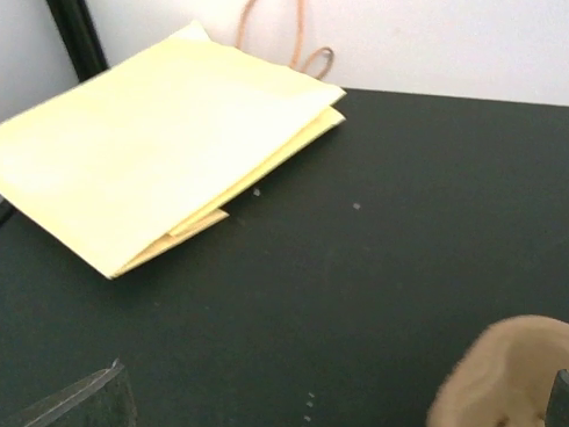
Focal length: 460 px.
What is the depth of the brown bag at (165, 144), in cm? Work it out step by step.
True size: about 26.7 cm
Endpoints: (27, 216), (302, 73)
Size in pixels = sqrt((302 - 27)^2 + (216 - 73)^2) = 310 px
Distance from the camera = focal length * true size / size in pixels = 460 * 26.7 / 310 = 39.6 cm
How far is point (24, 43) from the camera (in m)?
0.451
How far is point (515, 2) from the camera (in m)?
0.456
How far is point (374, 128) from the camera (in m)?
0.459
